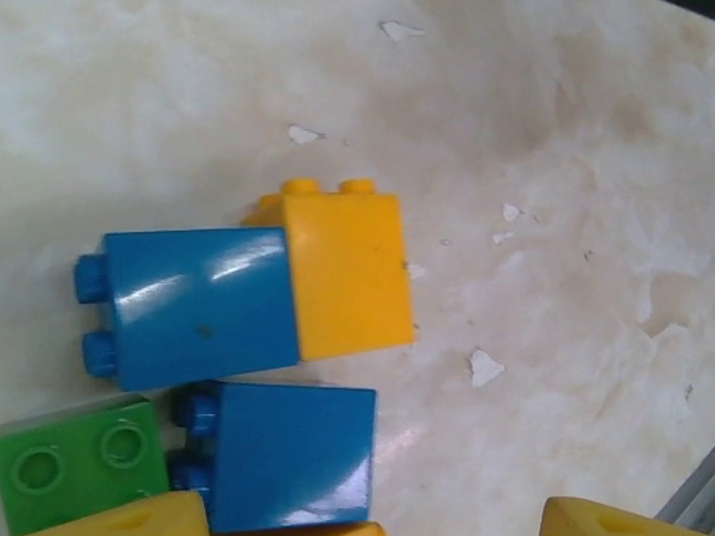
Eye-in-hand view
[request] Excluding the object nearer the left edge of the view, which one remains, the green brick near (63, 470) or the blue brick near (196, 309)?
[reply] the blue brick
[request] If the blue brick near (196, 309) stays put and the green brick near (63, 470) is nudged sideways toward it, is the green brick near (63, 470) nudged right or left?
[reply] right
